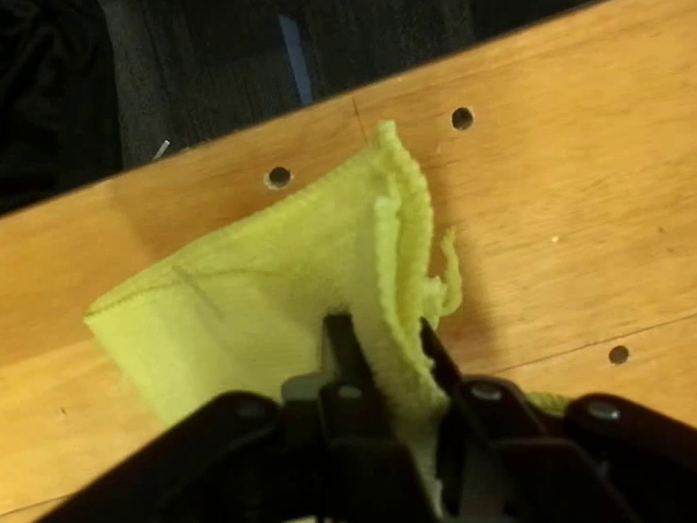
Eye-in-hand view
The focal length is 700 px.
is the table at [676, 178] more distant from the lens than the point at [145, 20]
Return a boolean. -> false
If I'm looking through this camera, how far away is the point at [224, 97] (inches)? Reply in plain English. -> Somewhere near 45.3in.
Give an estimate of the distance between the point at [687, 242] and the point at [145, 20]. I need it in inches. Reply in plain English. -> Just about 39.2in.
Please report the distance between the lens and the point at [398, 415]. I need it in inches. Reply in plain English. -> The camera is 5.8in from the point at [398, 415].
